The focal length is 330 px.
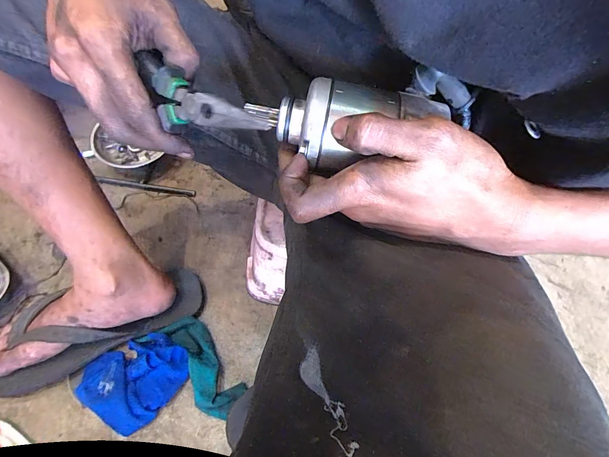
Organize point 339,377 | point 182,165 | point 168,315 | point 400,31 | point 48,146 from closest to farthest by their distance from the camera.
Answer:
point 339,377
point 400,31
point 48,146
point 168,315
point 182,165

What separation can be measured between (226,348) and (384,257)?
14.03 inches

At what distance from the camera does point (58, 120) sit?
342 mm

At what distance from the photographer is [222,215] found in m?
0.60

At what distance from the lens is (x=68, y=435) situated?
42.2 centimetres

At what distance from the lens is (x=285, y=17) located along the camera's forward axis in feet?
0.94

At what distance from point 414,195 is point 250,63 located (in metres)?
0.21

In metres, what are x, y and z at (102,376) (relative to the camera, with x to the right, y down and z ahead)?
(-0.267, 0.196, 0.440)

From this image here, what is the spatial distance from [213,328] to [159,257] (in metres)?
0.16

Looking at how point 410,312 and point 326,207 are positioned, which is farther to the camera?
point 326,207

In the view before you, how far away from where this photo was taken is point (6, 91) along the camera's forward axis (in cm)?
29.2

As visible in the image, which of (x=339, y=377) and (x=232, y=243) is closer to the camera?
(x=339, y=377)

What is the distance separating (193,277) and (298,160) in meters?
0.39

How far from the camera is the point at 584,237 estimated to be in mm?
185

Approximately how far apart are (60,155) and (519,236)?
0.41 meters

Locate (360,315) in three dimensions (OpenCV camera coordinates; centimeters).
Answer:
(3.1, 4.8, 18.5)

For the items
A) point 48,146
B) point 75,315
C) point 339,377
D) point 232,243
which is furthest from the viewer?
point 232,243

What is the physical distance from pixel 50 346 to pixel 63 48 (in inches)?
15.59

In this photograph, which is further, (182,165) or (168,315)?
(182,165)

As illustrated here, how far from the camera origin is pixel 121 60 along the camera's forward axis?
0.20 m

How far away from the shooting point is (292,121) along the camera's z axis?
21.9cm

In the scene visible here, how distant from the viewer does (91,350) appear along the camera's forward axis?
0.45 meters

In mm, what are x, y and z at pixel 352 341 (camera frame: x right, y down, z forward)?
(25, 59, 173)
